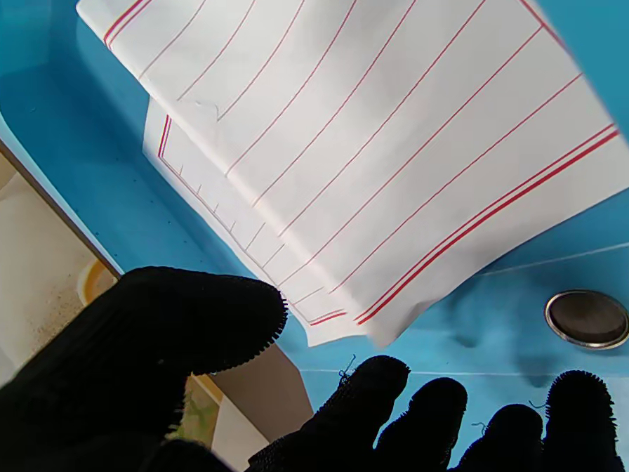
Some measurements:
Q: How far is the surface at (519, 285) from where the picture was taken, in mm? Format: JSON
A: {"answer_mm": 147}
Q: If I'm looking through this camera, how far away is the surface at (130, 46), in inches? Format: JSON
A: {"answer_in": 6.2}
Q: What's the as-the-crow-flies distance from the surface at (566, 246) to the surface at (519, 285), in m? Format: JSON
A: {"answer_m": 0.027}
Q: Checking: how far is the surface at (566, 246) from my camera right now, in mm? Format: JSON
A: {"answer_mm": 126}
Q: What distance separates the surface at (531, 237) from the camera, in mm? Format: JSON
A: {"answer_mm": 129}
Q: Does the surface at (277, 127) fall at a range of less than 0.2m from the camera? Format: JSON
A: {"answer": true}
